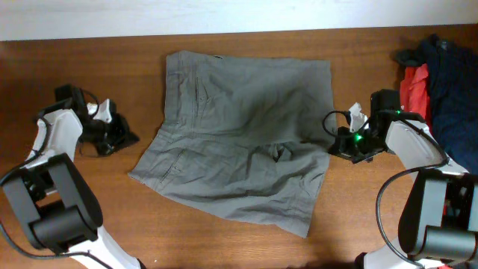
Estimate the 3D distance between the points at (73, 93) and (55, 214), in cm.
34.1
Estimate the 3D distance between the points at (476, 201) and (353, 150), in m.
0.351
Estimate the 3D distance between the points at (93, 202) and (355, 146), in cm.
56.7
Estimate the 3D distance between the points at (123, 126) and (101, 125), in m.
0.051
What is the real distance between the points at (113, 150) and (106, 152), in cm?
1.7
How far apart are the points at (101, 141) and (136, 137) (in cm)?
12.7
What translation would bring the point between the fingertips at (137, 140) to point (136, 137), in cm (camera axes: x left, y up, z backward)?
0.1, 0.8, 1.1
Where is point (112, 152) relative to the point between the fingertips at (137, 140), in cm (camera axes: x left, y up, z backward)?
3.9, -2.8, 7.8
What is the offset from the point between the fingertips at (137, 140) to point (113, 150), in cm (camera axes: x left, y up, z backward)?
3.6, -2.4, 8.3
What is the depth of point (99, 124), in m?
0.777
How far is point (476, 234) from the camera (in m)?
0.465
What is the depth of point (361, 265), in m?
0.697
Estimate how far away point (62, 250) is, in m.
0.518
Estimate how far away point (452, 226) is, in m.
0.470
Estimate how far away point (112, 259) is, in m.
0.591
